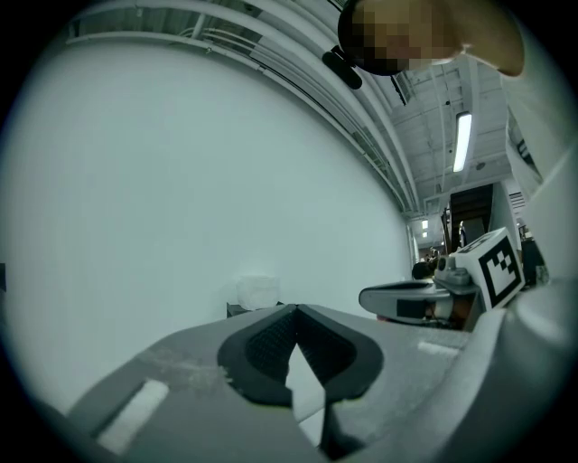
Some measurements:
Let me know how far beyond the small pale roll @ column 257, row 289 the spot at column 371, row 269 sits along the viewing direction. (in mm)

approximately 699 mm

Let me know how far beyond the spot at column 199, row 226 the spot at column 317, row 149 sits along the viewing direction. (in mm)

approximately 485 mm

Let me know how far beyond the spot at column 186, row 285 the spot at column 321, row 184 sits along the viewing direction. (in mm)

approximately 474 mm

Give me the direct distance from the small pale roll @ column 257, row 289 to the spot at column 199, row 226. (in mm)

approximately 262 mm

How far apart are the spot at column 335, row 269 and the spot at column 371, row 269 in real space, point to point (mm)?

approximately 571 mm

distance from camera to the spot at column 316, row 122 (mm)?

approximately 948 mm

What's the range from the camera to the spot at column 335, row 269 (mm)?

approximately 747 mm

